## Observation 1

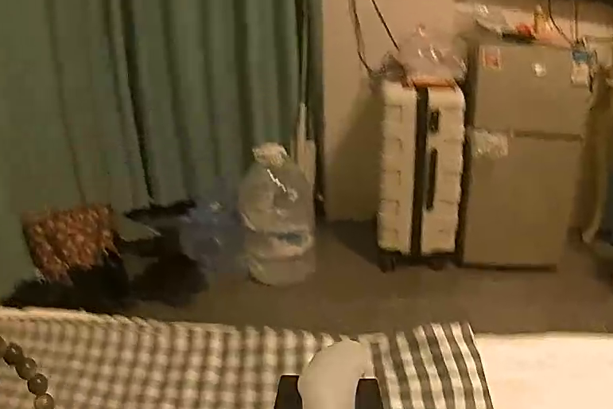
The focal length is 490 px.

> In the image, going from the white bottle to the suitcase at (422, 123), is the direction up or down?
Up
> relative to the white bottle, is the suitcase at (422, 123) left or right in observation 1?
Right
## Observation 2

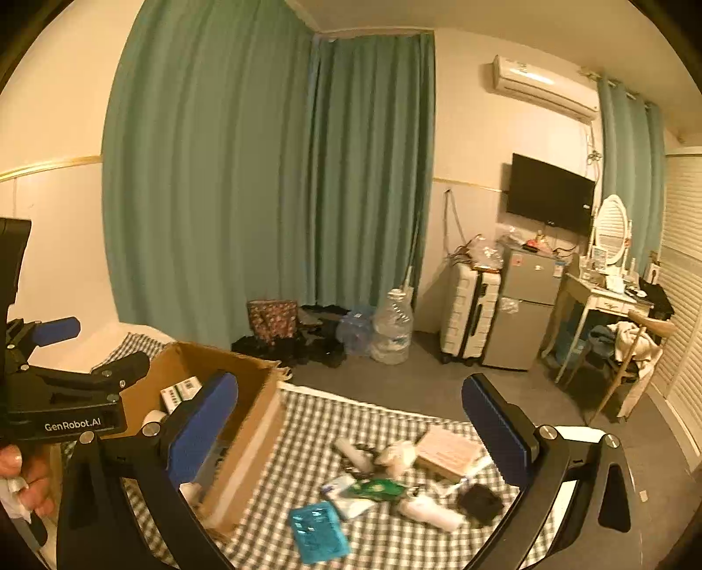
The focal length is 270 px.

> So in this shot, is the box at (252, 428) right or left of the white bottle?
Left
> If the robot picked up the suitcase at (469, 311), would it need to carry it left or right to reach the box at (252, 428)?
Left
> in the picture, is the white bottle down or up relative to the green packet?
Up
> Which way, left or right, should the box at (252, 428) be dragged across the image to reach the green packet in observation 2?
Right
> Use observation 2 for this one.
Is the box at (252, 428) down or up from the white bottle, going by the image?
Down
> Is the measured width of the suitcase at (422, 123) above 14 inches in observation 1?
No
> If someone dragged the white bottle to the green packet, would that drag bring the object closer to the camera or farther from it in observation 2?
Closer
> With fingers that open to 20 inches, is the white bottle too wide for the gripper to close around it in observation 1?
No
